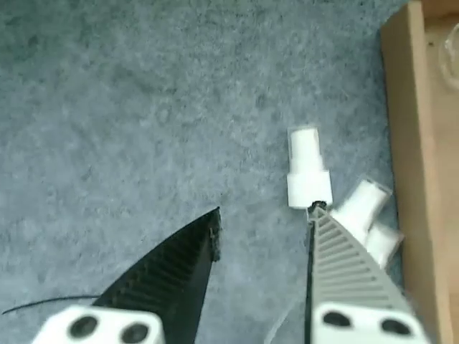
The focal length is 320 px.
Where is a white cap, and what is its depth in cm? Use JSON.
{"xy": [308, 180], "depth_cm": 16.5}
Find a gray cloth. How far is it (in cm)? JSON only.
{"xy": [148, 111], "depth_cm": 18.9}
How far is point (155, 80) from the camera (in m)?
0.186
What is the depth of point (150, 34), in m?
0.182
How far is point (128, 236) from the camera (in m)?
0.204
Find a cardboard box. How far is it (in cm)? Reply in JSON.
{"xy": [423, 104], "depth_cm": 13.3}
